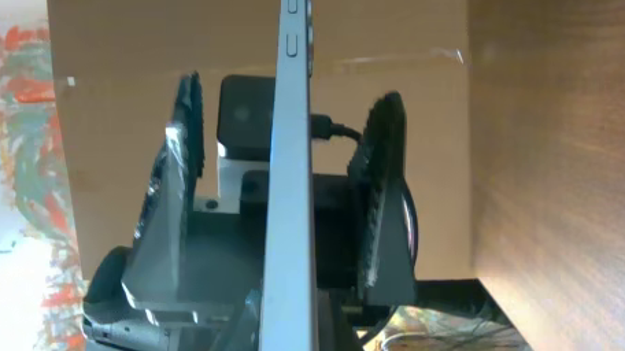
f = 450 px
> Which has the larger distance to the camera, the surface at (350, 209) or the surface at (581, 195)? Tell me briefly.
Looks like the surface at (581, 195).
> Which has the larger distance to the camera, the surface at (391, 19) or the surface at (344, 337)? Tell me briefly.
Looks like the surface at (391, 19).
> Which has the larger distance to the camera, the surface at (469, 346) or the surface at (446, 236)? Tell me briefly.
Looks like the surface at (469, 346).
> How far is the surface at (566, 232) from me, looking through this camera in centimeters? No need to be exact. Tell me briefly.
48 centimetres.
